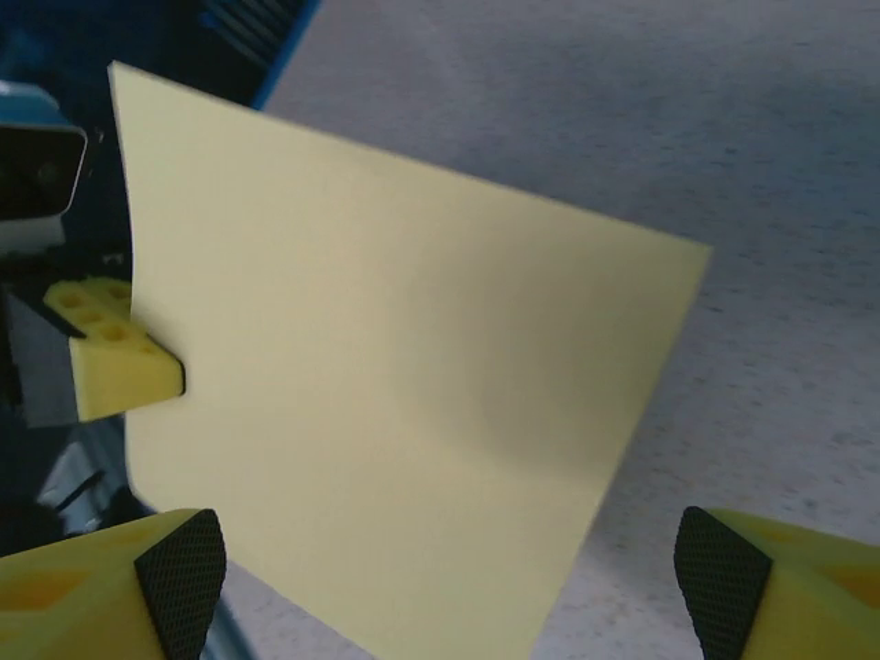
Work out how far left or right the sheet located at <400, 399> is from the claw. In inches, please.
0.6in left

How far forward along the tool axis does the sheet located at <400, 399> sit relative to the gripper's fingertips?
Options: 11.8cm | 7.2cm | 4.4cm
7.2cm

